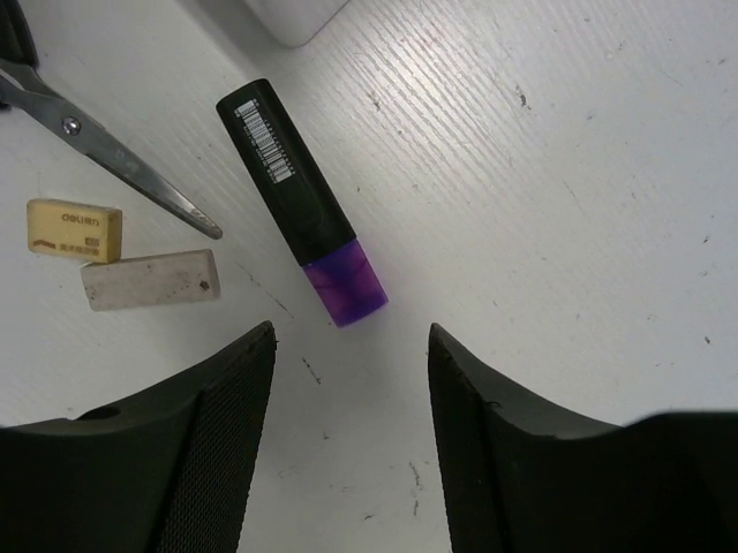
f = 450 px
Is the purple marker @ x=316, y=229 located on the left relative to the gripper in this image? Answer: yes
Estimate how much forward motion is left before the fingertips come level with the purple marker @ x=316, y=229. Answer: 2.0 inches
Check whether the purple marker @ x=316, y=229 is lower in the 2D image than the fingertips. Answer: no
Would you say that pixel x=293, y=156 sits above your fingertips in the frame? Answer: yes
